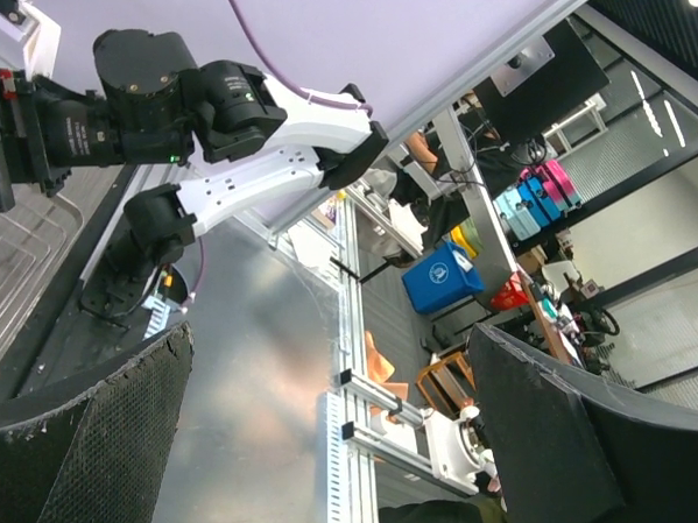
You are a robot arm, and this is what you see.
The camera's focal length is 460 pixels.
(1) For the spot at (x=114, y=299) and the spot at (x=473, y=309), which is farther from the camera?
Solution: The spot at (x=473, y=309).
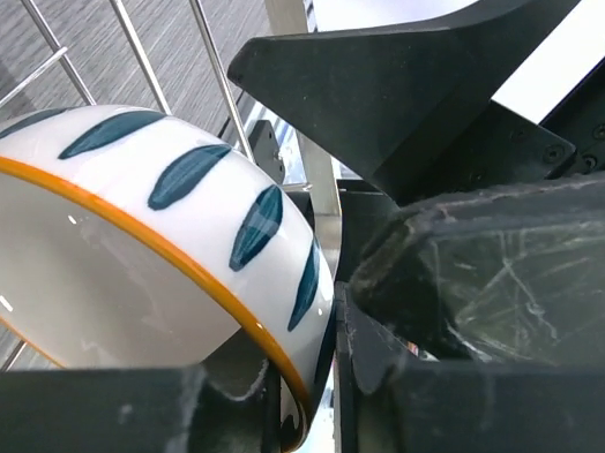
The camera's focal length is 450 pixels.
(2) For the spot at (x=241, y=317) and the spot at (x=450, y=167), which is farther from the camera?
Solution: The spot at (x=450, y=167).
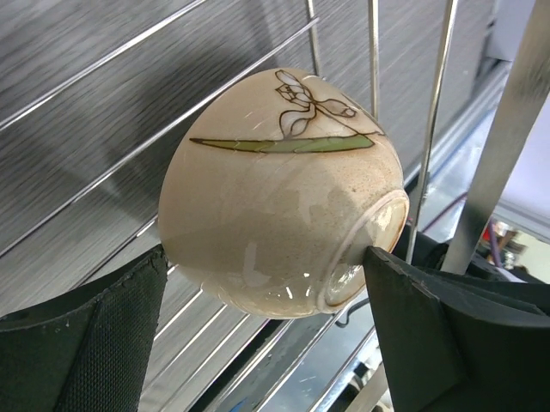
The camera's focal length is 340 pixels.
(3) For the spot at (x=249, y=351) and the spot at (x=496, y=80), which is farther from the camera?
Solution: The spot at (x=496, y=80).
